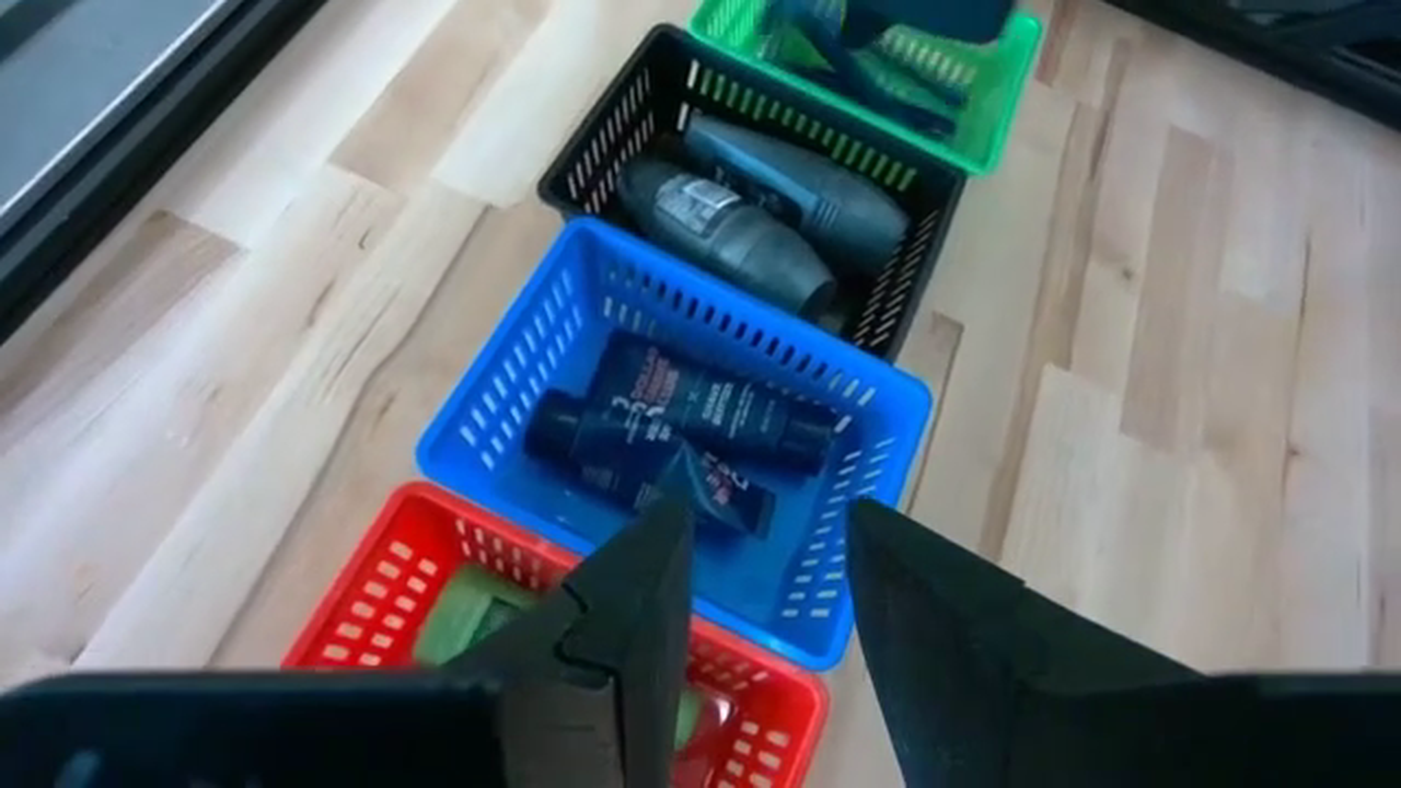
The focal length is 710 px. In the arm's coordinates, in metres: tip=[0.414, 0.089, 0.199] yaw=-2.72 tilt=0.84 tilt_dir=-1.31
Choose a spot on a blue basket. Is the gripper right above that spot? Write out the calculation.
Blue basket: pixel (504, 375)
Where the gripper would land: (651, 667)
Offset right in the picture ≈ -0.063 m
Offset up in the picture ≈ 0.093 m
Picture right, in the arm's axes = (cos(yaw), sin(yaw)) = (cos(-2.72), sin(-2.72)) = (-0.912, -0.409)
Picture up, in the arm's axes = (-sin(yaw), cos(yaw)) = (0.409, -0.912)
Move = offset right × picture right + offset up × picture up = -0.063 × (-0.912, -0.409) + 0.093 × (0.409, -0.912) = (0.095, -0.059) m
Goal = tip + move = (0.414, 0.089) + (0.095, -0.059) = (0.509, 0.030) m
Length of the move = √(0.095² + (-0.059)²) = 0.112 m
Lined up (within 0.02 m)? 0.112 ≥ 0.02, so no
